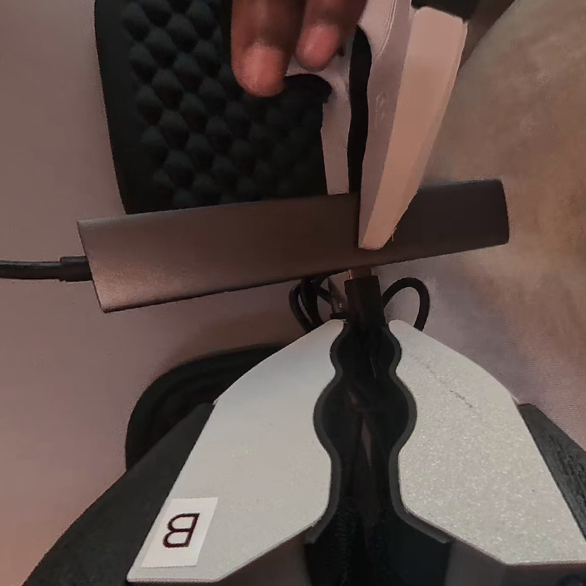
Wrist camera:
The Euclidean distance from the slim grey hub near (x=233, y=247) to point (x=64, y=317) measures 16.4 cm.
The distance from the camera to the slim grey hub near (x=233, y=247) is 12.4 cm.
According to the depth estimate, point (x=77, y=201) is 27.2 cm from the camera.
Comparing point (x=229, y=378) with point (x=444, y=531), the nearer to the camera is point (x=444, y=531).
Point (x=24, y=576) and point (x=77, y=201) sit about 18.1 cm from each other.
